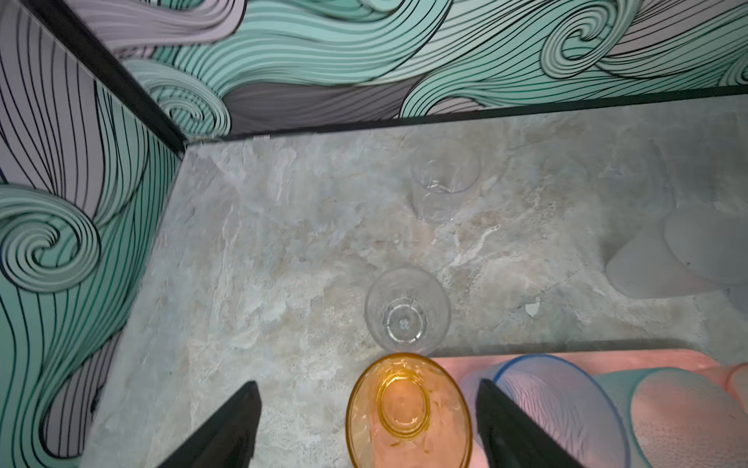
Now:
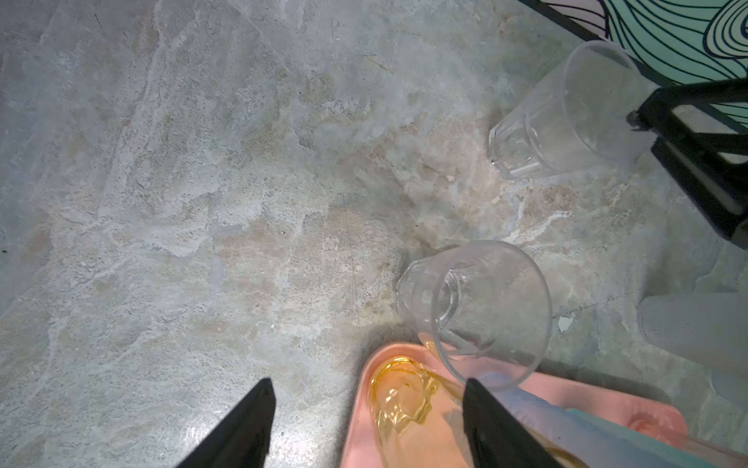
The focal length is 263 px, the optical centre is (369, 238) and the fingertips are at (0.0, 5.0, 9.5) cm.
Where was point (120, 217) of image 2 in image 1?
[217, 337]
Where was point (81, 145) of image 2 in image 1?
[198, 307]
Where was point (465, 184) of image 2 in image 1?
[408, 240]
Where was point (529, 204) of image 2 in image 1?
[462, 233]
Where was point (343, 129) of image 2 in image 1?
[322, 243]
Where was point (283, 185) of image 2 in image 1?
[295, 287]
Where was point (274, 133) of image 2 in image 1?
[285, 262]
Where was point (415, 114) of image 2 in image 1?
[361, 216]
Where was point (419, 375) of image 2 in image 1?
[412, 385]
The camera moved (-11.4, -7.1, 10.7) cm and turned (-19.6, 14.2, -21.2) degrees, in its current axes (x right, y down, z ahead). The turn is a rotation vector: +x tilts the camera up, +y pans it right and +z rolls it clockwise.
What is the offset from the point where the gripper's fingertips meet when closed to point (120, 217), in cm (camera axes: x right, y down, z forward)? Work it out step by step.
In image 1: (217, 337)
Lens distortion: small, but non-square pixels can throw off triangulation
Depth ~ 19.5 cm
Right of the camera = (x - centre x) * depth / focal length = (120 - 369) * 19.5 / 263 = -18.5 cm
Down from the camera = (y - centre y) * depth / focal length = (217 - 238) * 19.5 / 263 = -1.6 cm
From the fingertips = (right, down, depth) - fingertips = (-18.5, -1.6, 19.5) - (0.0, 5.0, 9.5) = (-18.5, -6.6, 10.0) cm
Would the fingertips close on that exact spot? no
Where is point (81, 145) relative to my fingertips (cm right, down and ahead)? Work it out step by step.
In image 1: (198, 307)
Lens distortion: small, but non-square pixels can throw off triangulation
Depth ~ 19.2 cm
Right of the camera ~ -21.1 cm
Down from the camera ~ -6.4 cm
From the fingertips = (right, down, depth) - fingertips = (-21.1, -6.4, 19.2) - (0.0, 5.0, 9.5) = (-21.1, -11.4, 9.7) cm
Would the fingertips close on that exact spot? no
